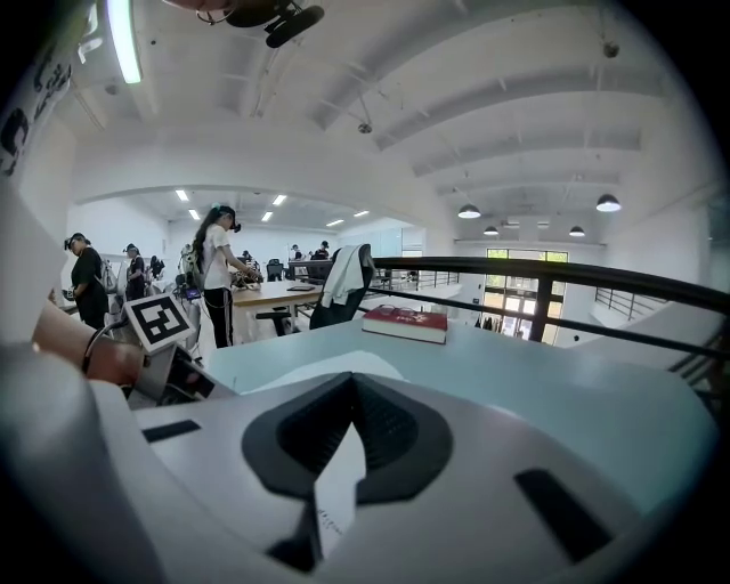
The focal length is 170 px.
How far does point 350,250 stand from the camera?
1068mm

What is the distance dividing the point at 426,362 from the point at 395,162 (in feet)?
15.420

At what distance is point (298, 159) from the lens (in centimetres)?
232.7

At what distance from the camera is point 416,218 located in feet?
14.244

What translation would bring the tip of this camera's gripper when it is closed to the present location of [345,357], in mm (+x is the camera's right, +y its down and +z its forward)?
(-28, 109, 287)

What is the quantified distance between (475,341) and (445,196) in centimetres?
588.7

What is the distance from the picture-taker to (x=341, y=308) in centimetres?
99.3

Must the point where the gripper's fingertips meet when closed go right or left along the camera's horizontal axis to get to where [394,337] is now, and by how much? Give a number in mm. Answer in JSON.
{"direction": "right", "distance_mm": 115}

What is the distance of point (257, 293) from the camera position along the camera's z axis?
1237mm

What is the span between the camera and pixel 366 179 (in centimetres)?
321.6

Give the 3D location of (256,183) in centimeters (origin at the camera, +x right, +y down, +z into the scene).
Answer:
(-149.9, -154.7, 202.8)

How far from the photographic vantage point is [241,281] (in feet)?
4.762

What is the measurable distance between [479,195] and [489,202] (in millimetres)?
543

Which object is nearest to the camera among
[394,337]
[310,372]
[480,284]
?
[310,372]

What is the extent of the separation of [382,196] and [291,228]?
3.151 m

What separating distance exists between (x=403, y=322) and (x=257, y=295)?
1.074m

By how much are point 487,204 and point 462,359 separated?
21.499 ft

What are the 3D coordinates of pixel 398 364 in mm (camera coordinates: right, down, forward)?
(89, 172, 372)

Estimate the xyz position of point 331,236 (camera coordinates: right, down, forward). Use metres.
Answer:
(-0.947, -1.771, 5.527)

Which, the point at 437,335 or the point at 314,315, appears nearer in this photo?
the point at 437,335

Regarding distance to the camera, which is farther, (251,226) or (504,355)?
(251,226)

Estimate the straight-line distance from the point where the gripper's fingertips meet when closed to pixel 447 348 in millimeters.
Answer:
422

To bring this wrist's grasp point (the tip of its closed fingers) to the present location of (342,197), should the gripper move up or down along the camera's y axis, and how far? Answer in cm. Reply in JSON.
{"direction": "up", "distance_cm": 175.3}

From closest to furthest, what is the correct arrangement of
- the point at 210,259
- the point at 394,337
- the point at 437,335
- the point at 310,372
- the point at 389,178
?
the point at 310,372
the point at 437,335
the point at 394,337
the point at 210,259
the point at 389,178

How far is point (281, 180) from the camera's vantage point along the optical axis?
2241mm

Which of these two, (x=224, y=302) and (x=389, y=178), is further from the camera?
(x=389, y=178)

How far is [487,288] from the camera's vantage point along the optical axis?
540.6 cm
